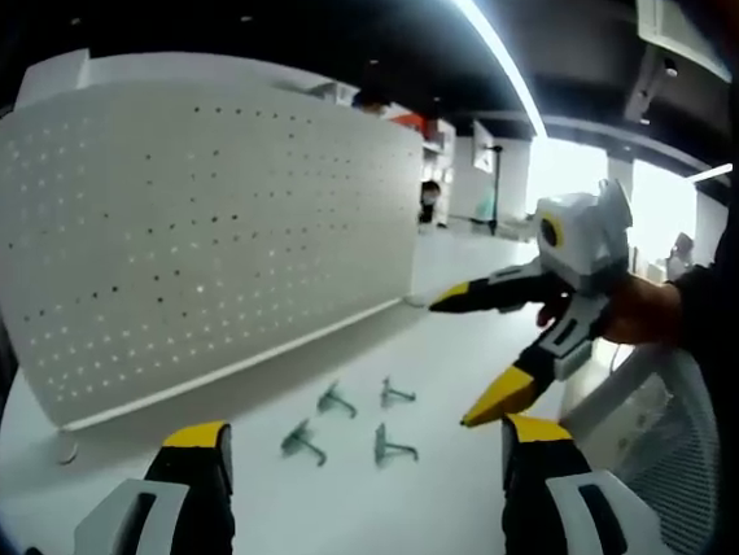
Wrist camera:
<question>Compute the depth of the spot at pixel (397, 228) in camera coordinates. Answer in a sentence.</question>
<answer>The spot at pixel (397, 228) has a depth from the camera of 534 millimeters.</answer>
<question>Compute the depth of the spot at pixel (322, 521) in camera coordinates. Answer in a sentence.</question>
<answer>The spot at pixel (322, 521) has a depth from the camera of 154 millimeters.</answer>
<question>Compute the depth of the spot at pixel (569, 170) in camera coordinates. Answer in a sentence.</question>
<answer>The spot at pixel (569, 170) has a depth from the camera of 3876 millimeters.</answer>
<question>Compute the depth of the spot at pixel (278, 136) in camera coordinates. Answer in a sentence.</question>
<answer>The spot at pixel (278, 136) has a depth from the camera of 300 millimeters.</answer>
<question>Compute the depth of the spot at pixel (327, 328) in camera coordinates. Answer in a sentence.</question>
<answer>The spot at pixel (327, 328) has a depth from the camera of 456 millimeters.</answer>
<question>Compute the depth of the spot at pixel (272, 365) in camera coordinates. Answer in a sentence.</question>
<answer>The spot at pixel (272, 365) has a depth from the camera of 356 millimeters.</answer>
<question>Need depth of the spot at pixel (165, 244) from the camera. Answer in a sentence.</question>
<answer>From the lens, the spot at pixel (165, 244) is about 232 millimeters away.</answer>
